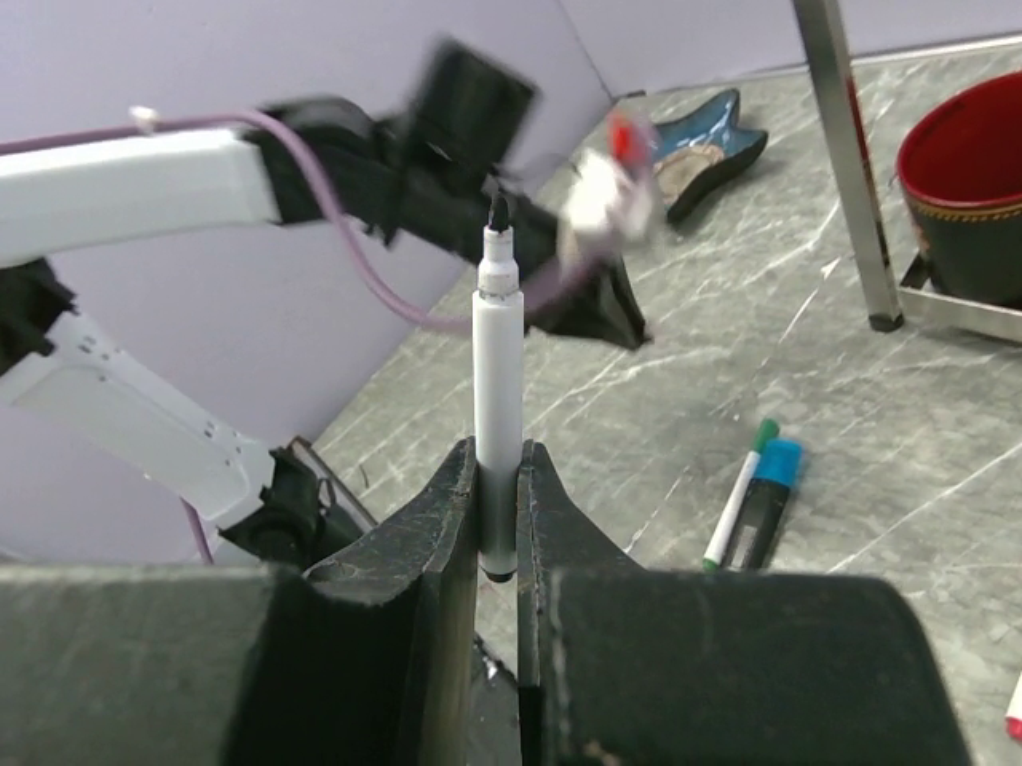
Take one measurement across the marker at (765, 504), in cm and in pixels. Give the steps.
Actual size ≈ 2.5 cm
Endpoints: (745, 497), (782, 510)
Size in pixels = √((782 − 745)² + (510 − 497)²) = 39 px
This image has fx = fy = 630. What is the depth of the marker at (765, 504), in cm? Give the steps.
Distance from the camera = focal length × actual size ÷ size in pixels = 630 × 2.5 ÷ 39 = 40.4 cm
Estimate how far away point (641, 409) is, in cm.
55.0
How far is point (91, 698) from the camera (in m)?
0.030
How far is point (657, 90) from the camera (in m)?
0.955
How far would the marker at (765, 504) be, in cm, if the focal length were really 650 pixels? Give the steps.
Distance from the camera = focal length × actual size ÷ size in pixels = 650 × 2.5 ÷ 39 = 41.7 cm
